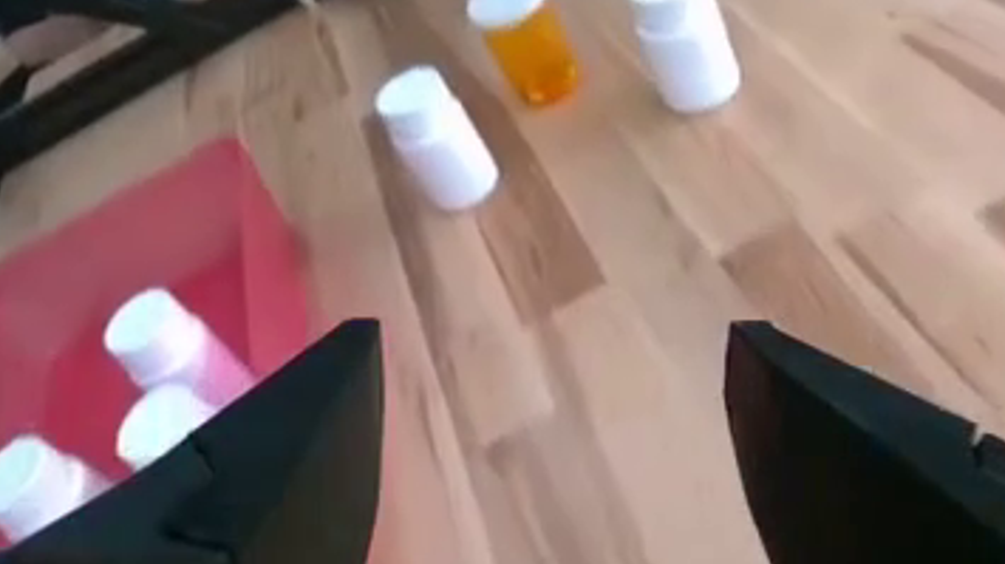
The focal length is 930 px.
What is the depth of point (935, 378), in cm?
31.6
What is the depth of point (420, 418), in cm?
40.3
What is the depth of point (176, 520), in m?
0.062
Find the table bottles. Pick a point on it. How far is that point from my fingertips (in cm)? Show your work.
Where the fingertips would meet: pixel (564, 353), depth ≈ 10.9 cm
Table bottles: pixel (527, 35), depth ≈ 48.9 cm
Ahead = object depth - fingertip depth = 48.9 - 10.9 = 38.0 cm
Right of the fingertips ≈ 1.8 cm
Down from the fingertips ≈ -10.3 cm
Distance = √(ahead² + right² + down²) = √(38.0² + 1.8² + (-10.3)²) = 39.4 cm
